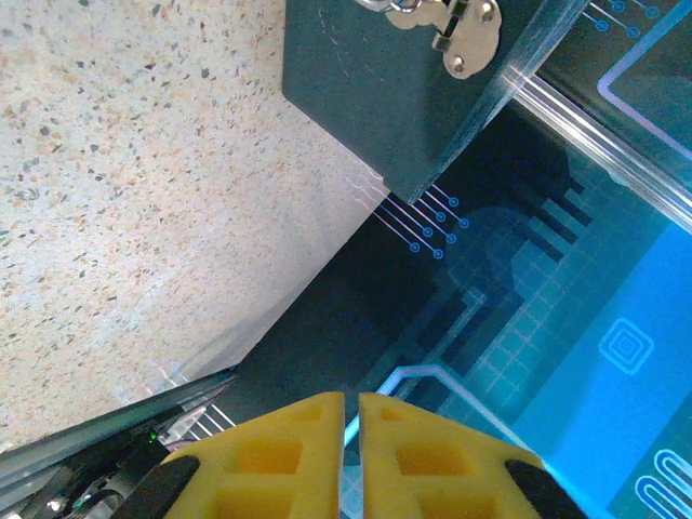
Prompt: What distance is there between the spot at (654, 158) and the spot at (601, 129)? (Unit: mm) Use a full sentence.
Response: The real-world distance between the spot at (654, 158) and the spot at (601, 129) is approximately 100 mm.

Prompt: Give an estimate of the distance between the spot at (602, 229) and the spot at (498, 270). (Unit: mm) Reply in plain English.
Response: Straight-line distance, the spot at (602, 229) to the spot at (498, 270): 206 mm.

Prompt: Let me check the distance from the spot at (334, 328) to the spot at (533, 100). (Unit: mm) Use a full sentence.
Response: The direct distance between the spot at (334, 328) and the spot at (533, 100) works out to 550 mm.

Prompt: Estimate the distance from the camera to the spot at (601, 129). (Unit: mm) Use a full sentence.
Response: The camera is separated from the spot at (601, 129) by 739 mm.

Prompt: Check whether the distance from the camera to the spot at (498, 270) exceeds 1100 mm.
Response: no

